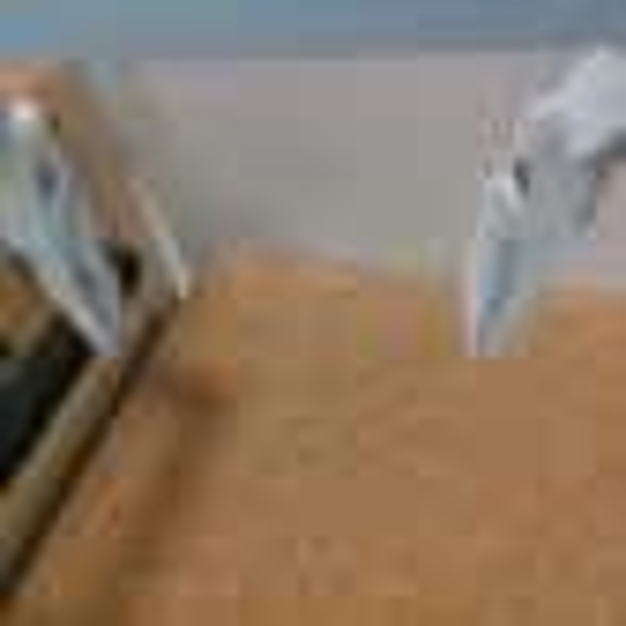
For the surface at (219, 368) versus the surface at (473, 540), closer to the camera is the surface at (473, 540).
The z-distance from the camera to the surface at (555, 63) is 50.1 centimetres.
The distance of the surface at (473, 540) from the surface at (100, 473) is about 27.0 centimetres.
